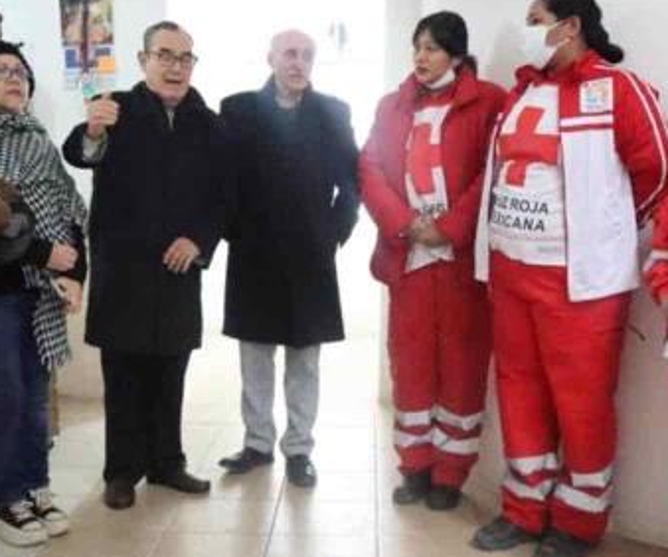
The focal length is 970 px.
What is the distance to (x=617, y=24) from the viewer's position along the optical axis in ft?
9.16

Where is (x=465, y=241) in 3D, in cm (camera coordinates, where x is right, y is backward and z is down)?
(40, -296, -11)

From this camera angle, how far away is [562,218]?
103 inches

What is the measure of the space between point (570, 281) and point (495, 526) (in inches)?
31.9

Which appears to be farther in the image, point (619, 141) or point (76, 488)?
point (76, 488)

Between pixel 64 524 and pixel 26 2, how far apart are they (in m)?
2.33

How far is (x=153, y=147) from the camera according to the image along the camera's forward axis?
3.06m

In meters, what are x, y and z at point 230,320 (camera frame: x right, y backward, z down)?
(-0.35, -3.39, 0.14)

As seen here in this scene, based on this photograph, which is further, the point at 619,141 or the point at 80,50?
the point at 80,50

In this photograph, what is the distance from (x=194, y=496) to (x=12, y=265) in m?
1.06

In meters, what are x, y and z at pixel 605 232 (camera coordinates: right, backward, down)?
(0.74, -2.60, -0.13)

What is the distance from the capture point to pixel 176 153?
3.08 meters

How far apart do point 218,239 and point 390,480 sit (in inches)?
41.0

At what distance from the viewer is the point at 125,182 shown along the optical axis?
3.08 m

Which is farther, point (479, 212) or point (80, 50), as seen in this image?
point (80, 50)

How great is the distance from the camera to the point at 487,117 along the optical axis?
2.97m

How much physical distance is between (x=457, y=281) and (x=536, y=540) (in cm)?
81

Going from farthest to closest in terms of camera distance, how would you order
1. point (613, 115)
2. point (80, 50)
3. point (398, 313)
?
1. point (80, 50)
2. point (398, 313)
3. point (613, 115)

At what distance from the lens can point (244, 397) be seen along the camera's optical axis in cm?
353

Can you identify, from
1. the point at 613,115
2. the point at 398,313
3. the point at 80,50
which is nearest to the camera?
the point at 613,115

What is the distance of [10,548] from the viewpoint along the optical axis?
2.95 meters

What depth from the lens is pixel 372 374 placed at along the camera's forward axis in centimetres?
490

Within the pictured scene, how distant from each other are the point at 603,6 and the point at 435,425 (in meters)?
1.42
